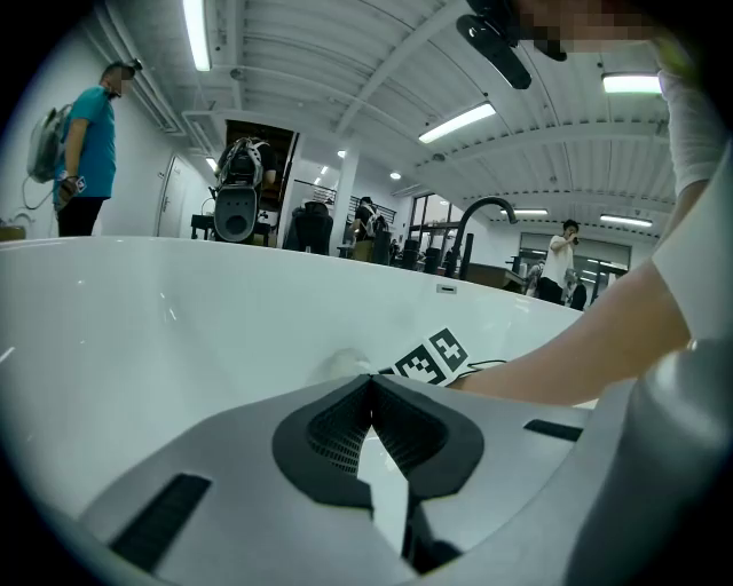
Work out how far pixel (251,396) is from the camera's viewpoint. A rough figure will do.
305 millimeters
Using depth, how far is pixel (520,337) from the faucet at (469,212)? A rough figure will do.
773 millimeters
Is the faucet at (469,212) nearer to the camera than pixel (520,337), or the other way round?
the faucet at (469,212)
How far off is pixel (462,144) from whoever took this picture? A rough figure will do.
2175 millimeters
Pixel (304,279) and pixel (440,371): which one is nearer to the camera?
pixel (440,371)
Is pixel (415,316) nearer than 900 millimeters to the camera or not?
yes
Camera-to-pixel (447,143) range? A rough figure will do.
2266 millimeters
